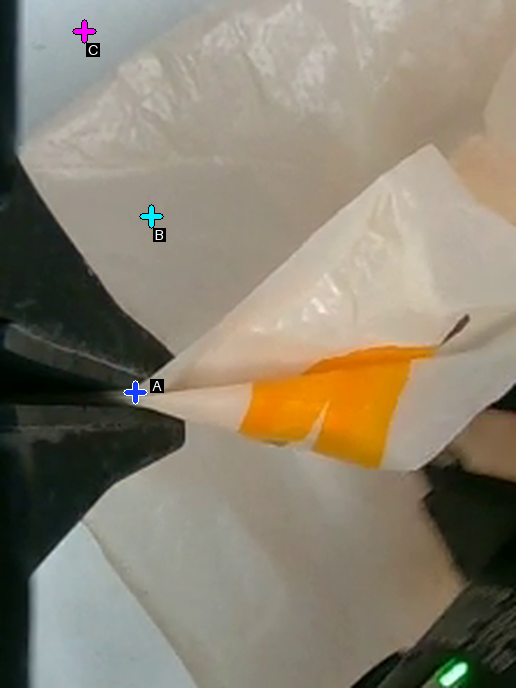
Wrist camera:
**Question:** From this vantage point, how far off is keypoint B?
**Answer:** I'd estimate 254 millimeters.

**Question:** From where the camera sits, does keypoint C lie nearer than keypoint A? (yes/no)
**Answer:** No

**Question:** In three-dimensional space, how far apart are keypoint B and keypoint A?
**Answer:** Roughly 140 millimeters.

